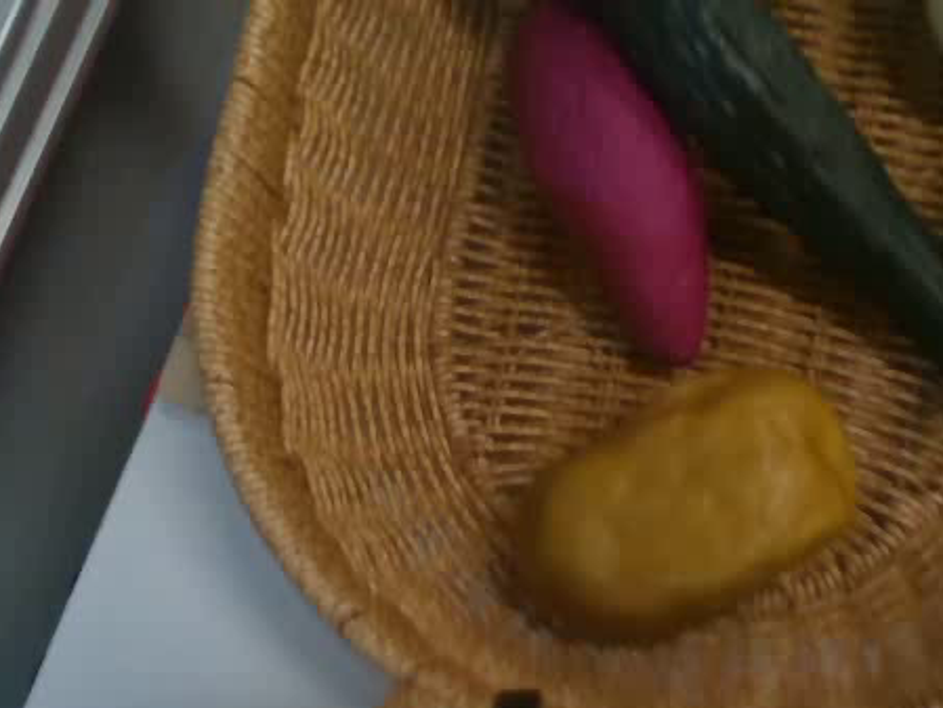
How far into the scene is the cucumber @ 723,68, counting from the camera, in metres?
0.322 m
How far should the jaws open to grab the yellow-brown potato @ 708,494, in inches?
2.0 in
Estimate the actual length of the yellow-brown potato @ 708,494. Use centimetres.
9.3 cm
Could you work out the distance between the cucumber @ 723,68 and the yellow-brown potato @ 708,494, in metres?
0.108 m
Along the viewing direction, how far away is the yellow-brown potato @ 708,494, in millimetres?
315 mm
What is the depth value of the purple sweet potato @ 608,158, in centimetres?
33.1 cm
